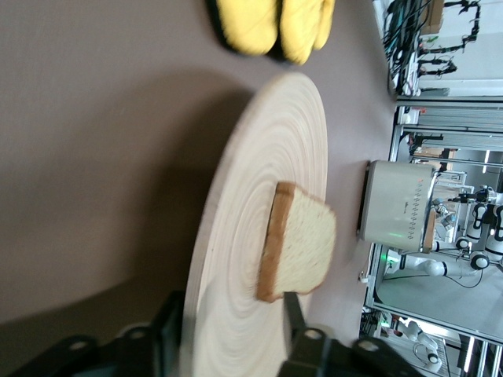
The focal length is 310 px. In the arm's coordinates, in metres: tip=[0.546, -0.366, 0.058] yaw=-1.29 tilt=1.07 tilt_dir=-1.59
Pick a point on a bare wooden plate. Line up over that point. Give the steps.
Bare wooden plate: pixel (233, 337)
Where the gripper would land: (210, 297)
Offset right in the image ≈ 0.025 m
Offset up in the image ≈ -0.054 m
Image right, in the arm's axes = (cos(yaw), sin(yaw)) = (cos(-1.29), sin(-1.29)) = (0.277, -0.961)
Image up, in the arm's axes = (-sin(yaw), cos(yaw)) = (0.961, 0.277)
Move = offset right × image right + offset up × image up = 0.025 × (0.277, -0.961) + (-0.054) × (0.961, 0.277) = (-0.045, -0.039) m
Target = tip + move = (0.546, -0.366) + (-0.045, -0.039) = (0.501, -0.405) m
Length of the move = √((-0.045)² + (-0.039)²) = 0.060 m
Lined up before moving (within 0.02 m)? 0.060 ≥ 0.02, so no
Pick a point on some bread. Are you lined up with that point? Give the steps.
Bread: pixel (301, 229)
Where the gripper would land: (210, 297)
Offset right in the image ≈ 0.135 m
Offset up in the image ≈ -0.018 m, ignoring height (the point only appears above the landing spot because of the viewpoint)
Image right, in the arm's axes = (cos(yaw), sin(yaw)) = (cos(-1.29), sin(-1.29)) = (0.277, -0.961)
Image up, in the arm's axes = (-sin(yaw), cos(yaw)) = (0.961, 0.277)
Move = offset right × image right + offset up × image up = 0.135 × (0.277, -0.961) + (-0.018) × (0.961, 0.277) = (0.020, -0.135) m
Target = tip + move = (0.546, -0.366) + (0.020, -0.135) = (0.566, -0.501) m
Length of the move = √(0.020² + (-0.135)²) = 0.136 m
Lined up (within 0.02 m)? 0.136 ≥ 0.02, so no
